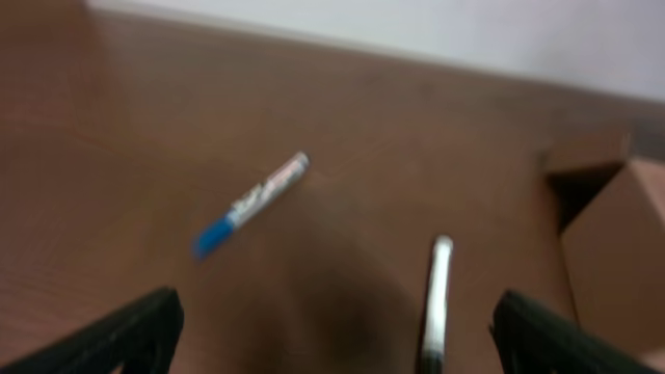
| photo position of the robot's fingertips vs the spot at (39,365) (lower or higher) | higher |
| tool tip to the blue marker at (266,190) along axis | 21.3 centimeters |
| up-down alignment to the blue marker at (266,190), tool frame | down by 7.0 centimeters |
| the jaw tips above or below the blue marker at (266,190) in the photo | below |
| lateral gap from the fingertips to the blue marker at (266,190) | left by 6.5 centimeters |
